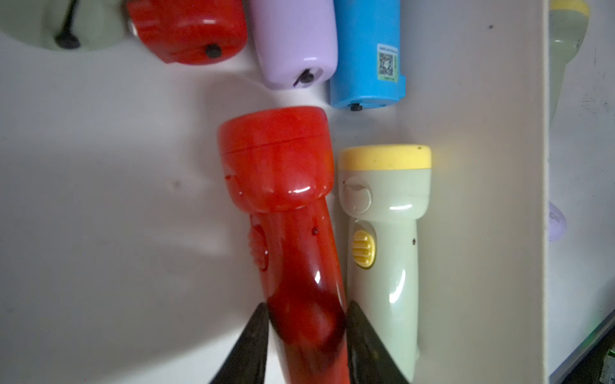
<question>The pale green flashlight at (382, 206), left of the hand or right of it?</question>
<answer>Right</answer>
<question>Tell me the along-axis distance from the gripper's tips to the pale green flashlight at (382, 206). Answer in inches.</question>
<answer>0.8 in</answer>
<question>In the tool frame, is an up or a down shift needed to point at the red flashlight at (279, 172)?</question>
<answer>Up</answer>
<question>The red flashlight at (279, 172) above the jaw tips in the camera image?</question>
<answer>Yes</answer>
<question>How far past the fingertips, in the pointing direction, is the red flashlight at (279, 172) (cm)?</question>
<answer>0.5 cm</answer>
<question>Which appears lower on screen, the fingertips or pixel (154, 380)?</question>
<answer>Pixel (154, 380)</answer>
